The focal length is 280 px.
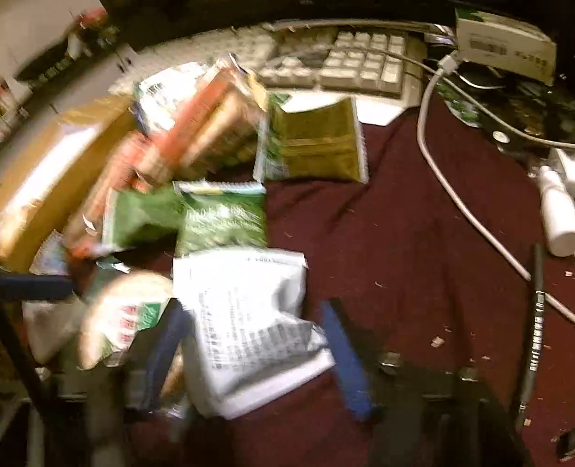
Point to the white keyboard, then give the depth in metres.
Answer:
(349, 62), 0.218 metres

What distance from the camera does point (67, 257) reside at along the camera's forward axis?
0.16 metres

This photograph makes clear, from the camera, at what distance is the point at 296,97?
233 mm

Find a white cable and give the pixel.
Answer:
[461, 207]

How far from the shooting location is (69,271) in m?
0.16

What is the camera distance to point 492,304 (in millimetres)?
107

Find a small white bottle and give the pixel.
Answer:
[559, 214]

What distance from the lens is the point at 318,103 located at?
22.4cm

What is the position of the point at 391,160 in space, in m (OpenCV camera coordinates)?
(0.068, -0.046, 0.172)

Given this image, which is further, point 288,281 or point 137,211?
point 137,211

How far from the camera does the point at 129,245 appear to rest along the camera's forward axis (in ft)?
0.49

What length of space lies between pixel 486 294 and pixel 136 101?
0.34 metres

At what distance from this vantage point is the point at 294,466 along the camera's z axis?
8.7cm

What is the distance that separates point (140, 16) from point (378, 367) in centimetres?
53.1

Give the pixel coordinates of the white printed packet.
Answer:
(252, 324)

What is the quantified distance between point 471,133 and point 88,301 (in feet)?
0.91

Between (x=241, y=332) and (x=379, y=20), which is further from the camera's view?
(x=379, y=20)

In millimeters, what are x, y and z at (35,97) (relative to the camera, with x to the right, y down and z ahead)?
(-986, -552, 697)

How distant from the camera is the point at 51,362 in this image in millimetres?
128

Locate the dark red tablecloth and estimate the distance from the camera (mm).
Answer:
[418,241], 135 mm

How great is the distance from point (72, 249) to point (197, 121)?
0.435 feet

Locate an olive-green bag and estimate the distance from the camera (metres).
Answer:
[312,147], 0.161 metres

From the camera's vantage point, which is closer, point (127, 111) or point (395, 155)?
point (395, 155)
